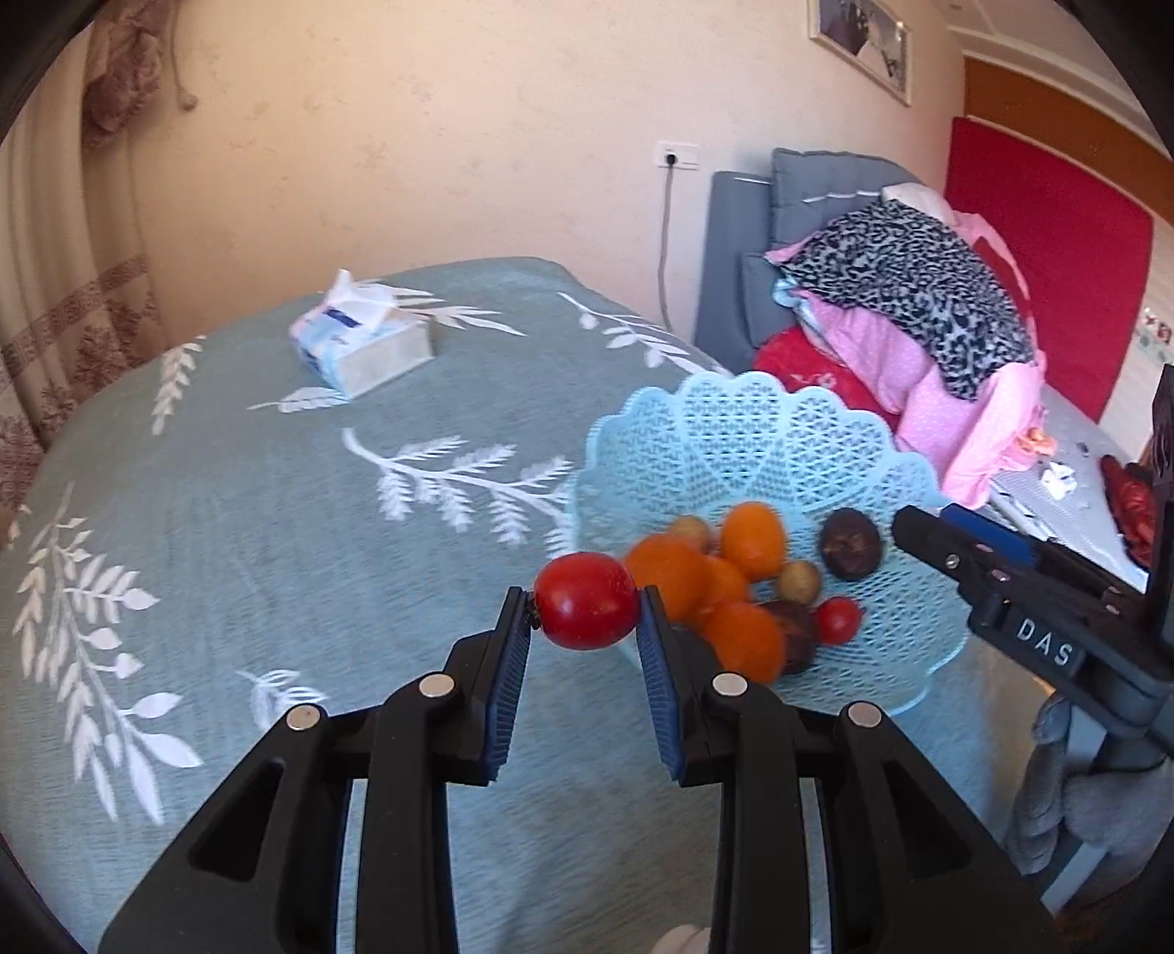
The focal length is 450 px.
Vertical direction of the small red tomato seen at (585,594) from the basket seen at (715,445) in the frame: down
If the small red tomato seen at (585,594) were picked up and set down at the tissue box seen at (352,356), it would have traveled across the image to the left.
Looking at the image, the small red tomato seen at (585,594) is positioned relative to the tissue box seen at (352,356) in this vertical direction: down.
